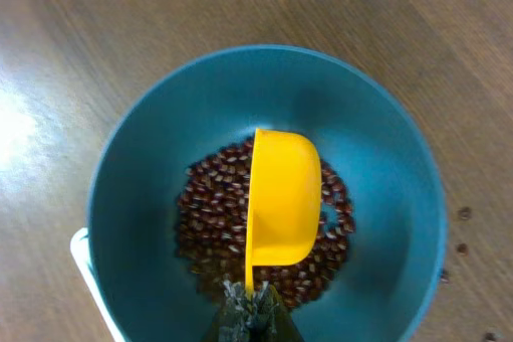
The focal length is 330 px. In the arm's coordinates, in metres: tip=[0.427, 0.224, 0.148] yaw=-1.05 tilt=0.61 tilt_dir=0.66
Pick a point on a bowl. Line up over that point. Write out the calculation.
Bowl: pixel (274, 87)
Where the gripper would land: (274, 267)
Offset right in the image ≈ 0.001 m
Offset up in the image ≈ 0.103 m
Image right, in the arm's axes = (cos(yaw), sin(yaw)) = (cos(-1.05), sin(-1.05)) = (0.498, -0.867)
Image up, in the arm's axes = (-sin(yaw), cos(yaw)) = (0.867, 0.498)
Move = offset right × image right + offset up × image up = 0.001 × (0.498, -0.867) + 0.103 × (0.867, 0.498) = (0.090, 0.050) m
Target = tip + move = (0.427, 0.224) + (0.090, 0.050) = (0.517, 0.274) m
Length of the move = √(0.090² + 0.050²) = 0.103 m
Lined up already (within 0.02 m)? 0.103 ≥ 0.02, so no
